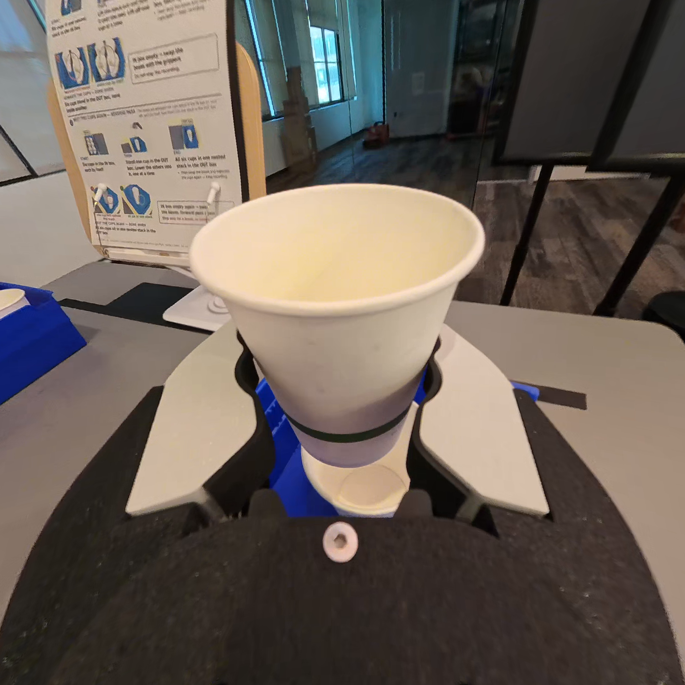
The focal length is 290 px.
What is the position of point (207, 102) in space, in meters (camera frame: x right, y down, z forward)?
(-0.145, -0.257, 0.308)

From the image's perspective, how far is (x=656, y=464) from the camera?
26.1 centimetres

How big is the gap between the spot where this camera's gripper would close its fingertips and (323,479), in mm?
100

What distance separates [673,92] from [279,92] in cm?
602.6

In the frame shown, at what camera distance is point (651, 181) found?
2700mm

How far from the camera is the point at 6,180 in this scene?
214.4cm

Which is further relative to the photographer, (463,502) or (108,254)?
(108,254)

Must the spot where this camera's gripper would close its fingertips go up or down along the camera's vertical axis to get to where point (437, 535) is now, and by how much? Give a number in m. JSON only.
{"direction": "down", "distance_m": 0.043}

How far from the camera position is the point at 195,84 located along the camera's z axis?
1.004 ft

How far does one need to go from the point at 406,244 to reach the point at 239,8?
18.997 ft

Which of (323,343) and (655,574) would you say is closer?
(323,343)

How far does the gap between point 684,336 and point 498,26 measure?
5.497 m

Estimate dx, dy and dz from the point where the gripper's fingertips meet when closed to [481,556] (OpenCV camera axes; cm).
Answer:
(2.3, 4.5, -9.6)

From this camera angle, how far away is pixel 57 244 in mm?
2428

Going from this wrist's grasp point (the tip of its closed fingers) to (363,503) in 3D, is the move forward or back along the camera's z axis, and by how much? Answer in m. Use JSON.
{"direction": "forward", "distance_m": 0.023}

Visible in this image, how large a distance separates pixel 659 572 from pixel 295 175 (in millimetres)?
5609

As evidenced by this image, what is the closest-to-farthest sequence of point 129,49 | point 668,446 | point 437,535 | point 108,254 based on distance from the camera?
1. point 437,535
2. point 668,446
3. point 129,49
4. point 108,254

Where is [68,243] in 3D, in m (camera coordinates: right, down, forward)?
(-2.383, -0.865, 2.502)

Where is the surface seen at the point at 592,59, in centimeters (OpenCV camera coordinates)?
(47.7, -54.0, 54.9)

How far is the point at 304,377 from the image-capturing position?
0.088 m

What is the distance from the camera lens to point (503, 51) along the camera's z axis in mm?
4142

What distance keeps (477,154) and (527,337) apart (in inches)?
205.05

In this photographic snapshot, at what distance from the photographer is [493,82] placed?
14.522ft

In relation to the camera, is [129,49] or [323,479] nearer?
[323,479]

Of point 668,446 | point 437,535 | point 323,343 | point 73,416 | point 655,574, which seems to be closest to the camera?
point 437,535

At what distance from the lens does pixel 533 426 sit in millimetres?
75

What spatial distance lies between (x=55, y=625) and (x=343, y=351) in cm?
6.7
